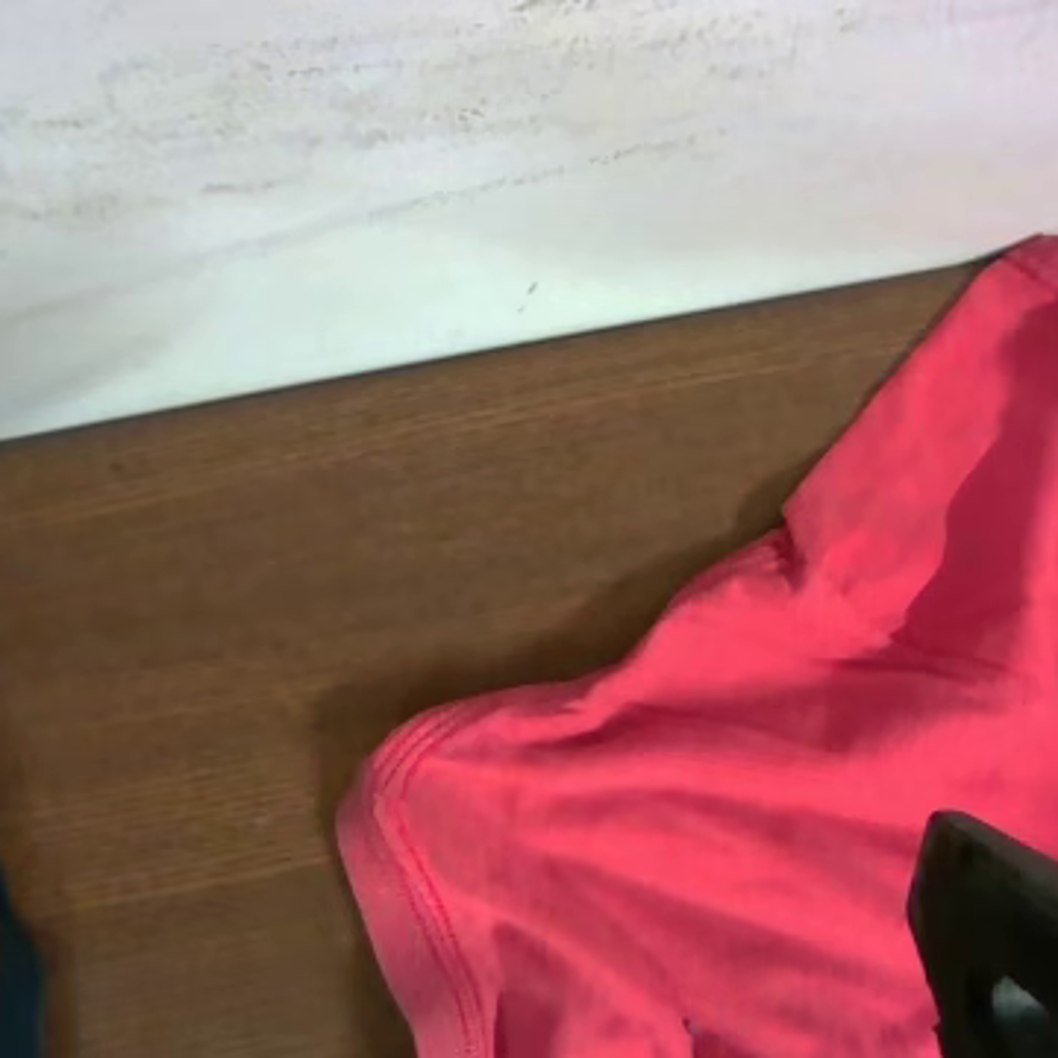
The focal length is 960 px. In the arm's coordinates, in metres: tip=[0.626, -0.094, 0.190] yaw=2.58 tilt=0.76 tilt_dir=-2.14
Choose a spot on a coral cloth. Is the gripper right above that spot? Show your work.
Coral cloth: pixel (1047, 633)
Where the gripper would land: (448, 842)
Gap right in the image ≈ 0.182 m
Gap up in the image ≈ 0.061 m
Image right, in the arm's axes = (cos(yaw), sin(yaw)) = (cos(2.58), sin(2.58)) = (-0.846, 0.533)
Image up, in the arm's axes = (-sin(yaw), cos(yaw)) = (-0.533, -0.846)
Move = gap right × image right + gap up × image up = 0.182 × (-0.846, 0.533) + 0.061 × (-0.533, -0.846) = (-0.186, 0.045) m
Goal = tip + move = (0.626, -0.094) + (-0.186, 0.045) = (0.440, -0.049) m
Distance to move = √((-0.186)² + 0.045²) = 0.191 m
Lined up (within 0.02 m)? 0.191 ≥ 0.02, so no
